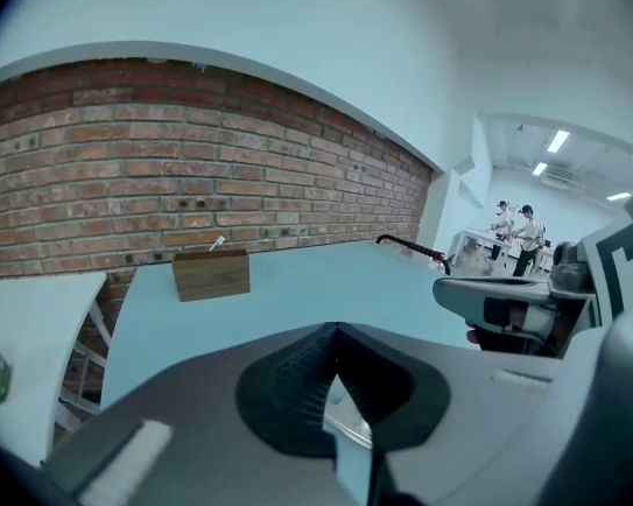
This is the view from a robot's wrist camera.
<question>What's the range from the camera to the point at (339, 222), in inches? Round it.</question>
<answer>approx. 37 inches</answer>
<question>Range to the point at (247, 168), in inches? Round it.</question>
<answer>approx. 22 inches</answer>
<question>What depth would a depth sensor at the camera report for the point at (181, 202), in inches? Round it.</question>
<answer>approx. 19 inches</answer>
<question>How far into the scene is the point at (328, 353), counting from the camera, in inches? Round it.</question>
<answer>approx. 4 inches</answer>
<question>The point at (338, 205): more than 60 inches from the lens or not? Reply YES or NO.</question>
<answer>NO</answer>
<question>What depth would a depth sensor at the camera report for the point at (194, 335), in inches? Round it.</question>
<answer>approx. 13 inches</answer>
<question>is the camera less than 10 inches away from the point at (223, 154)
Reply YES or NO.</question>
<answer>NO</answer>
